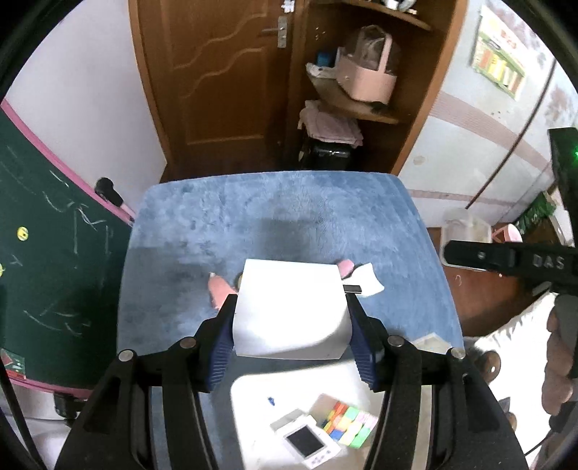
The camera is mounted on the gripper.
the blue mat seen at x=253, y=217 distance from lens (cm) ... 41.6
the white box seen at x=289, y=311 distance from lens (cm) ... 10.1
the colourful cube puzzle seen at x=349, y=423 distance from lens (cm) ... 20.5
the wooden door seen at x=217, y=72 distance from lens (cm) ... 86.3
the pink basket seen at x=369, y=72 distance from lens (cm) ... 56.4
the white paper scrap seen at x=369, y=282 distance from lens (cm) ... 34.7
